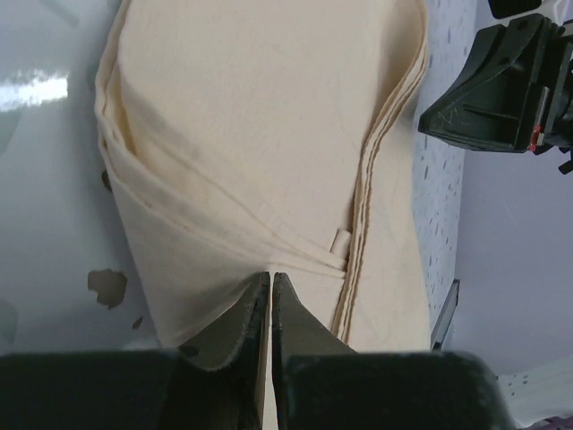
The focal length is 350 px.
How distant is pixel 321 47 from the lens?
0.200 metres

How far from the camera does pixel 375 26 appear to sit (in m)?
0.252

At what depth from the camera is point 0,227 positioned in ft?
0.304

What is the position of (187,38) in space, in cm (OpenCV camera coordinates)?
(-3.8, -6.5, 12.6)

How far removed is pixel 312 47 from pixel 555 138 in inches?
10.44

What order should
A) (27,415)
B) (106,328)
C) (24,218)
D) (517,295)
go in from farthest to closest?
(517,295)
(106,328)
(24,218)
(27,415)

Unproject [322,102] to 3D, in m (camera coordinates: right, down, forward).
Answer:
(0.018, -0.069, 0.208)

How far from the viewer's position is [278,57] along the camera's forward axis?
17.0cm

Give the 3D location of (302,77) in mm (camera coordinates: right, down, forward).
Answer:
(5, -76, 188)

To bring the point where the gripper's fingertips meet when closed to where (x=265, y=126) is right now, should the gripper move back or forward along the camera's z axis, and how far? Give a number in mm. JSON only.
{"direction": "forward", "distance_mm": 21}

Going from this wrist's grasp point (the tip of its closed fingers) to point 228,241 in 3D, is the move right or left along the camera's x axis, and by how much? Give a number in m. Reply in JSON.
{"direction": "left", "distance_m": 0.019}

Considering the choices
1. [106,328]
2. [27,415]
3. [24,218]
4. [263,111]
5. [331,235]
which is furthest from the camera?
[331,235]

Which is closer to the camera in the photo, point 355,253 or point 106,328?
point 106,328

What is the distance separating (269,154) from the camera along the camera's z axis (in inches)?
6.86

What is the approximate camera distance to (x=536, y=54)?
0.262 meters

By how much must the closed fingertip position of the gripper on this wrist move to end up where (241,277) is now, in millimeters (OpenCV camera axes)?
(-15, 2, 9)

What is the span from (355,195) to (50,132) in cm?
20.0

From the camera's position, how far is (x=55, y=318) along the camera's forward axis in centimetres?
10.7

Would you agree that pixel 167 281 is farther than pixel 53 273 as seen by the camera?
Yes

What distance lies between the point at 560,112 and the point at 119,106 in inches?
13.30

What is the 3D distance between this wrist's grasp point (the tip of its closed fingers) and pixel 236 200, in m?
0.037

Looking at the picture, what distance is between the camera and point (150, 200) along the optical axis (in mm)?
118

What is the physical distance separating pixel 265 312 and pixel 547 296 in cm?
86.3

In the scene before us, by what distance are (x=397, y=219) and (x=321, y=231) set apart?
126 mm

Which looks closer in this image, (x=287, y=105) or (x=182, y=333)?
(x=182, y=333)

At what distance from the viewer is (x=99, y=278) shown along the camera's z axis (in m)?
0.117

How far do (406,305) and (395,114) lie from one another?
186mm
